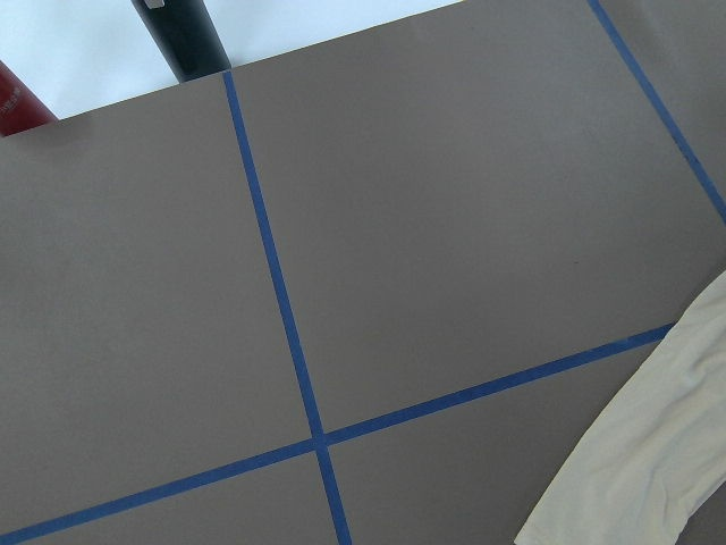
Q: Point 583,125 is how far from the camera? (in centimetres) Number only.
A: 51.3
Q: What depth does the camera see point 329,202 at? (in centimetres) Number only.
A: 50.6
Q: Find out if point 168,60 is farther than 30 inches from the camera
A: no
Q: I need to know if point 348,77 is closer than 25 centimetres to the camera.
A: no
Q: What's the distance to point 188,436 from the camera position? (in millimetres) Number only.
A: 440
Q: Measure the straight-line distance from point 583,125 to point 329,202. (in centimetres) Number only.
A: 25.8
